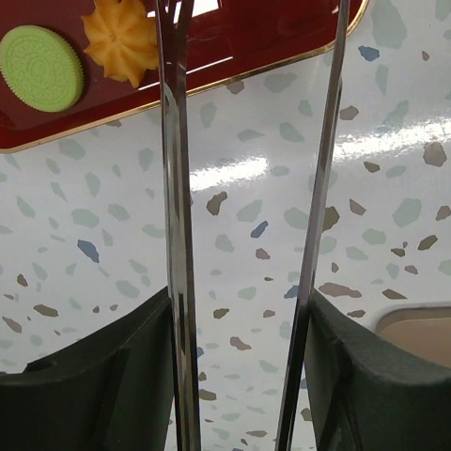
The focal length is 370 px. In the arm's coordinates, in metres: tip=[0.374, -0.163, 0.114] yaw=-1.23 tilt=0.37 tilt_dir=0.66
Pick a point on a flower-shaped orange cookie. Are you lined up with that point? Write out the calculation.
Flower-shaped orange cookie: pixel (120, 32)
Where the gripper would land: (265, 193)
Error right in the image ≈ -0.073 m
Error up in the image ≈ 0.092 m
Image right, in the arm's axes = (cos(yaw), sin(yaw)) = (cos(-1.23), sin(-1.23)) = (0.334, -0.942)
Image up, in the arm's axes = (-sin(yaw), cos(yaw)) = (0.942, 0.334)
Move = error right × image right + error up × image up = -0.073 × (0.334, -0.942) + 0.092 × (0.942, 0.334) = (0.062, 0.099) m
Goal = tip + move = (0.374, -0.163) + (0.062, 0.099) = (0.436, -0.064) m
Length of the move = √(0.062² + 0.099²) = 0.117 m
Lined up (within 0.02 m)? 0.117 ≥ 0.02, so no
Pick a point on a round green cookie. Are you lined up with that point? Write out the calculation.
Round green cookie: pixel (41, 69)
Where the gripper would land: (265, 193)
Error right in the image ≈ -0.124 m
Error up in the image ≈ 0.074 m
Image right, in the arm's axes = (cos(yaw), sin(yaw)) = (cos(-1.23), sin(-1.23)) = (0.334, -0.942)
Image up, in the arm's axes = (-sin(yaw), cos(yaw)) = (0.942, 0.334)
Move = error right × image right + error up × image up = -0.124 × (0.334, -0.942) + 0.074 × (0.942, 0.334) = (0.028, 0.142) m
Goal = tip + move = (0.374, -0.163) + (0.028, 0.142) = (0.402, -0.021) m
Length of the move = √(0.028² + 0.142²) = 0.145 m
Lined up (within 0.02 m)? 0.145 ≥ 0.02, so no
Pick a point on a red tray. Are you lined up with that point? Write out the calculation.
Red tray: pixel (240, 38)
Where the gripper would land: (265, 193)
Error right in the image ≈ -0.015 m
Error up in the image ≈ 0.090 m
Image right, in the arm's axes = (cos(yaw), sin(yaw)) = (cos(-1.23), sin(-1.23)) = (0.334, -0.942)
Image up, in the arm's axes = (-sin(yaw), cos(yaw)) = (0.942, 0.334)
Move = error right × image right + error up × image up = -0.015 × (0.334, -0.942) + 0.090 × (0.942, 0.334) = (0.080, 0.044) m
Goal = tip + move = (0.374, -0.163) + (0.080, 0.044) = (0.454, -0.119) m
Length of the move = √(0.080² + 0.044²) = 0.091 m
Lined up (within 0.02 m)? 0.091 ≥ 0.02, so no
